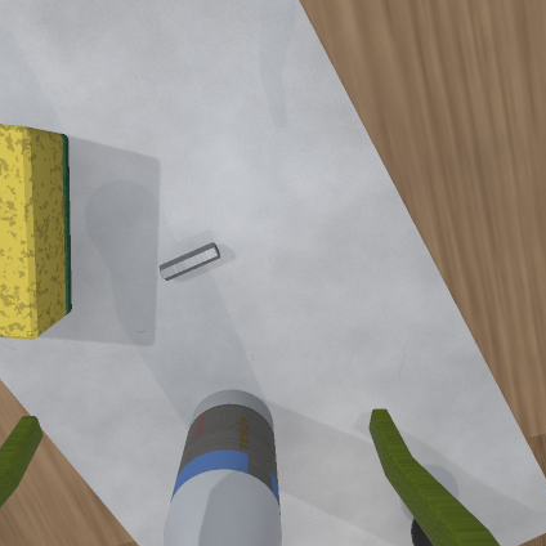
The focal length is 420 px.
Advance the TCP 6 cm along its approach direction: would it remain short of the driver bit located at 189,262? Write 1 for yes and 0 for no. 1
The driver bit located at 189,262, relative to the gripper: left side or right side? Easy: left.
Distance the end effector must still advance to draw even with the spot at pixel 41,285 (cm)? Roughly 7 cm.
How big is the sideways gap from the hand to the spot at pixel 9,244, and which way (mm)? From here, 83 mm to the left.
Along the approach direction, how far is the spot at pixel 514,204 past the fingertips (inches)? Estimated 4 in.
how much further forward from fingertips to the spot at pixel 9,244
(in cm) The spot at pixel 9,244 is 7 cm ahead.
